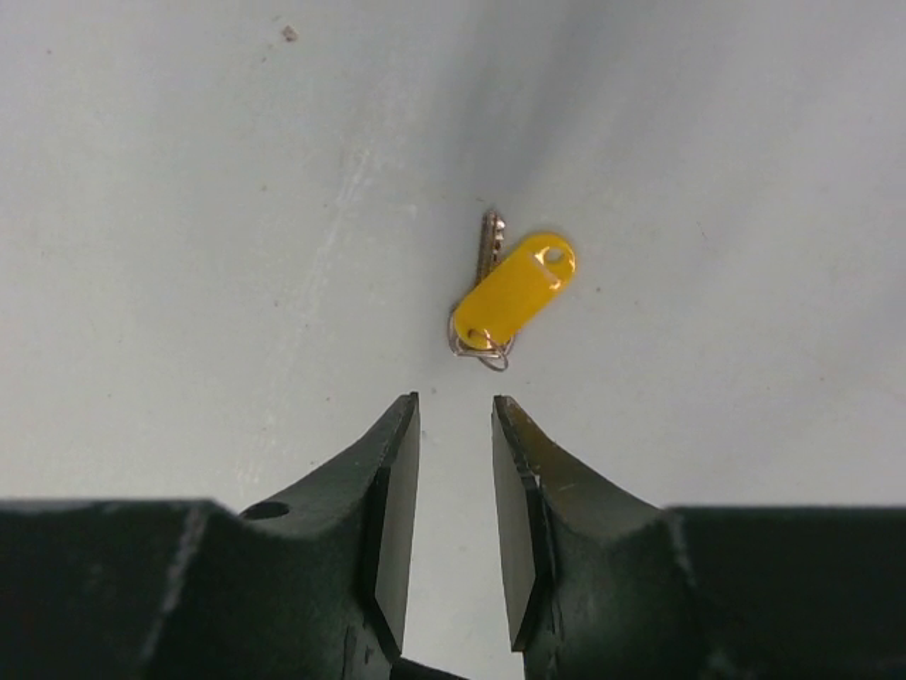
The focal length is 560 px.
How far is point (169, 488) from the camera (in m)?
0.24
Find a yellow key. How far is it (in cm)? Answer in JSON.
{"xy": [535, 272], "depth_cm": 19.1}
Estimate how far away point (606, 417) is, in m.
0.22
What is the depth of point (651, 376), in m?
0.21
